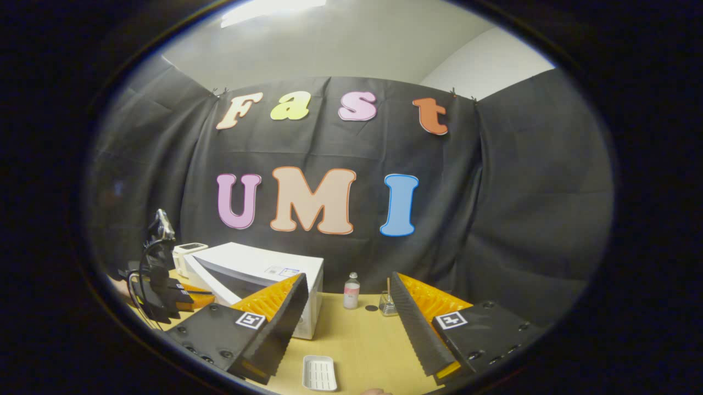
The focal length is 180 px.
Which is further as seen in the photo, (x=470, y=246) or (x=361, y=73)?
(x=361, y=73)

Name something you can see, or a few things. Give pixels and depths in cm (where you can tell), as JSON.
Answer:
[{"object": "small bottle", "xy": [351, 291], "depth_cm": 61.0}, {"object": "tray", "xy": [319, 373]}, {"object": "glass jar", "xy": [388, 304]}, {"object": "microwave", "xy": [263, 271], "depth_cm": 43.0}]

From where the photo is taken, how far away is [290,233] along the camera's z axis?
74.8cm

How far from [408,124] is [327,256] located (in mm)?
841

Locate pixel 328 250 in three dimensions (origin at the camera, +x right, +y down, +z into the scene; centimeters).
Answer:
(-10.9, 25.1, 75.1)

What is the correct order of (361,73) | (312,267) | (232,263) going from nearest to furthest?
(232,263), (312,267), (361,73)

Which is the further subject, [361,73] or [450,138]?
[361,73]

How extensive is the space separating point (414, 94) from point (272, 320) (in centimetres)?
118.8

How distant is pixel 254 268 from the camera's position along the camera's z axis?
0.434 meters

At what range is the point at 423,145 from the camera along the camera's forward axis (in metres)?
0.799

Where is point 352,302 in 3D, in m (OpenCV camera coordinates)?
(0.002, 0.472, 0.614)

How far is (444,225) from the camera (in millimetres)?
771

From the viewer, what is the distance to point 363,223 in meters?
0.769

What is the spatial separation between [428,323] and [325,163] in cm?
78.8

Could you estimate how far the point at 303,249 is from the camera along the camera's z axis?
2.447 feet

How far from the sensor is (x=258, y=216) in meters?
0.743

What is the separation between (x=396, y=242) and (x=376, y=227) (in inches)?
5.09

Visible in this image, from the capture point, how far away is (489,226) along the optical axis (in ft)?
2.096
